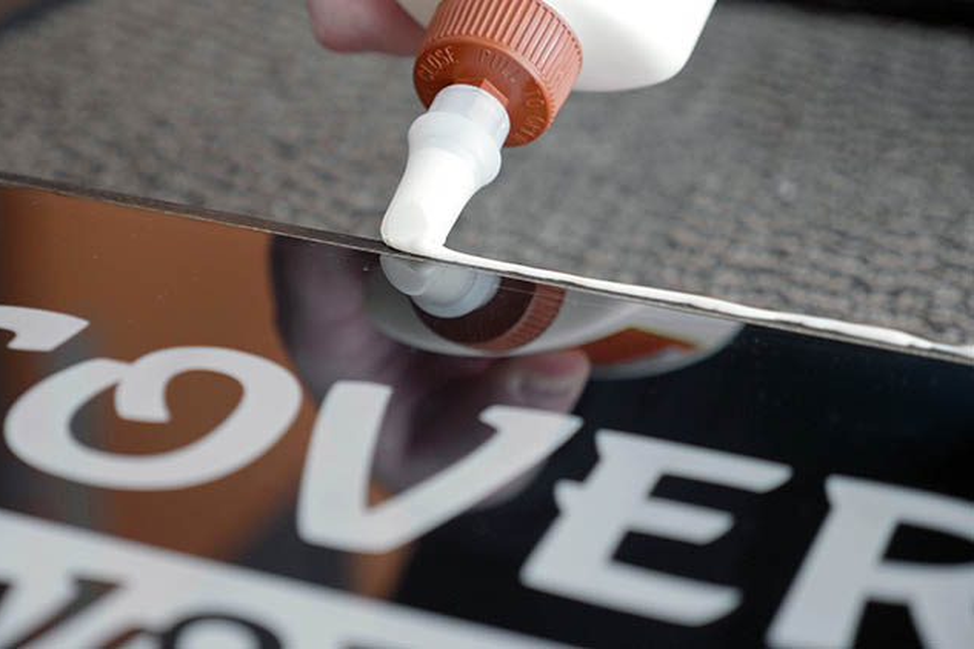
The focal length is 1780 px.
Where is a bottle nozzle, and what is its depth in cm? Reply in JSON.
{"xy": [445, 165], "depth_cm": 29.0}
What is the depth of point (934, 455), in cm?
24.7
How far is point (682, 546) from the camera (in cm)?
23.4
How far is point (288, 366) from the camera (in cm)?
26.1
